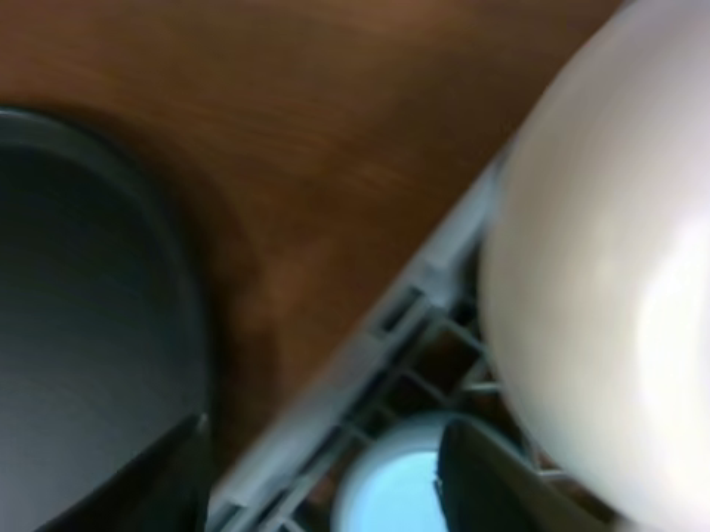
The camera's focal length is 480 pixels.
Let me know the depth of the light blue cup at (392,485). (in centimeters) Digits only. 19.8
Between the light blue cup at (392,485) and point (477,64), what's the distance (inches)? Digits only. 9.4
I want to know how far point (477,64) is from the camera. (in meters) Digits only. 0.292
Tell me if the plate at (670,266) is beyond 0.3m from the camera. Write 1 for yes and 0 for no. 0
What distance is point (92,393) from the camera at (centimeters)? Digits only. 25.3
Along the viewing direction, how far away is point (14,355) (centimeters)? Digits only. 26.3
